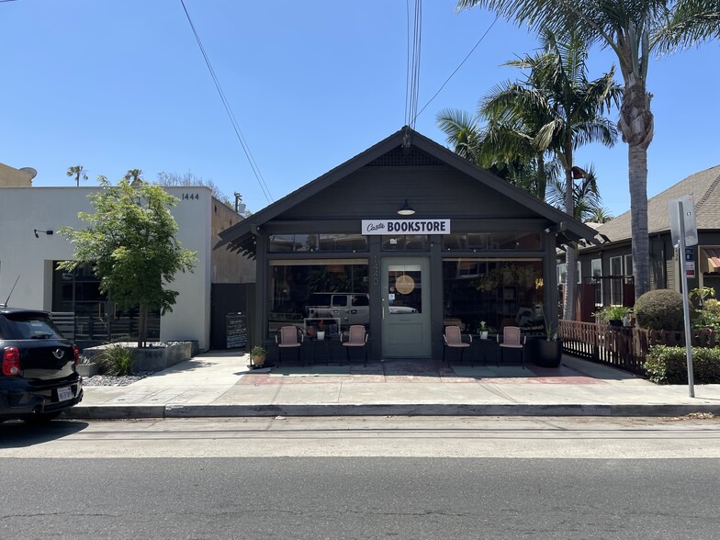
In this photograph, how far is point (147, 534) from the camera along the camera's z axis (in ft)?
12.4

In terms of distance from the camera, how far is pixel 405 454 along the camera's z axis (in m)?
5.82

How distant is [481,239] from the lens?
11.8 metres

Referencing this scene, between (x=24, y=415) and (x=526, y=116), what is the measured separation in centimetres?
1523

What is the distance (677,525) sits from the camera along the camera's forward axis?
3.91 metres

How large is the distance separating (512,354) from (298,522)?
27.9 ft

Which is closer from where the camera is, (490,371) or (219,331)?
(490,371)

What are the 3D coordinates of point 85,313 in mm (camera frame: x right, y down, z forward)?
(-7701, 1225, 14727)

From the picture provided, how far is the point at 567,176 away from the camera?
16672mm

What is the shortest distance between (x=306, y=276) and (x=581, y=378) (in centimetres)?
610

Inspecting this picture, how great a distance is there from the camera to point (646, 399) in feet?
27.0

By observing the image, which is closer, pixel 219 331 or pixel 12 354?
pixel 12 354

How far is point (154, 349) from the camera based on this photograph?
38.9 ft

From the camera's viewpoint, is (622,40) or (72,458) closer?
(72,458)

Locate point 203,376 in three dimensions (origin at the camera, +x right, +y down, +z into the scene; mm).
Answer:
(-3230, 2188, 10812)

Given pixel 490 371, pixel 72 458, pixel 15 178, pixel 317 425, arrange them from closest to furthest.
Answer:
1. pixel 72 458
2. pixel 317 425
3. pixel 490 371
4. pixel 15 178

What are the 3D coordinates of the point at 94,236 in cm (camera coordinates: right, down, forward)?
(-598, -75, 1180)

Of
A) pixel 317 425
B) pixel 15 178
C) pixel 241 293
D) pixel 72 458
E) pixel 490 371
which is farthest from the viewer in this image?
pixel 15 178

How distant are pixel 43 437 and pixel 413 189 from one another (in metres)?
8.37

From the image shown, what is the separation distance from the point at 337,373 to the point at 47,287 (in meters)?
9.34

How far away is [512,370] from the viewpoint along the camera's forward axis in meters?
10.9

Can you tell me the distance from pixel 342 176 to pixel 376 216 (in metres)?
1.23

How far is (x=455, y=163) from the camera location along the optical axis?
36.5 ft
